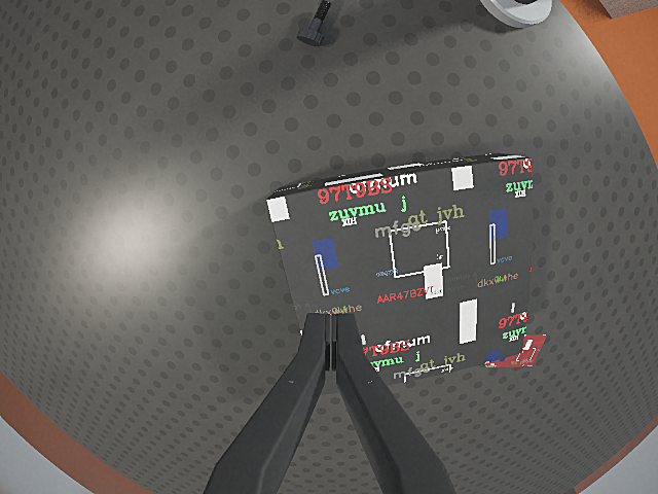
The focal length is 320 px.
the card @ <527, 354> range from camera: 37.4 centimetres
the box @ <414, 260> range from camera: 26.4 centimetres
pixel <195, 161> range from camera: 30.0 centimetres
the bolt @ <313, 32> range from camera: 24.0 centimetres
